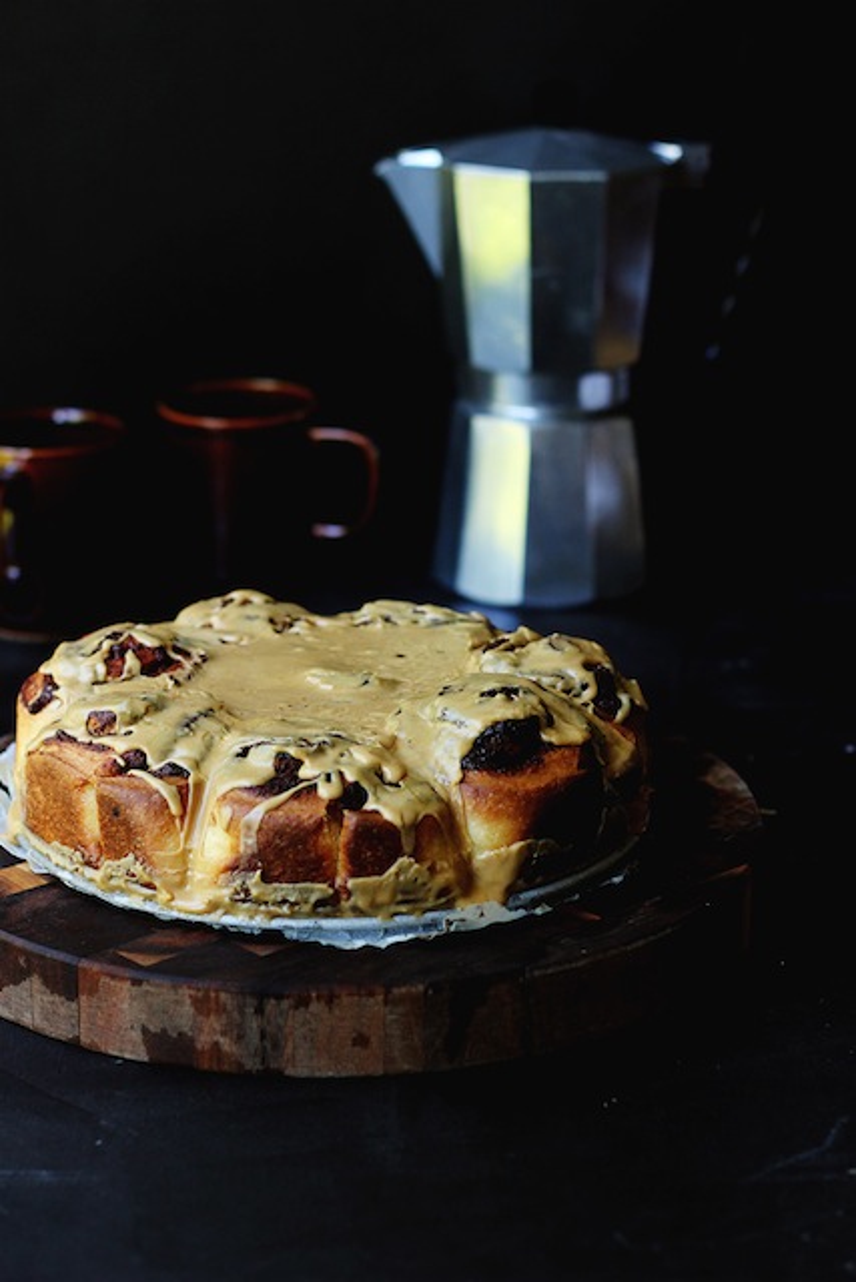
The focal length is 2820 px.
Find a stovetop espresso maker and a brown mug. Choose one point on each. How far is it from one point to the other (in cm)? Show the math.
Stovetop espresso maker: pixel (540, 353), depth ≈ 126.2 cm
Brown mug: pixel (261, 479), depth ≈ 126.9 cm
Offset across the image ≈ 13.7 cm
Depth offset = 126.9 - 126.2 = 0.7 cm
Total distance = sqrt(offset across the image^2 + depth offset^2) = sqrt(13.7^2 + 0.7^2) = 13.7 cm
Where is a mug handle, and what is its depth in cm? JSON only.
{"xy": [369, 477], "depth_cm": 131.6}
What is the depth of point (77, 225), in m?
1.324
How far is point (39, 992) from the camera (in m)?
0.932
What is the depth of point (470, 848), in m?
0.944
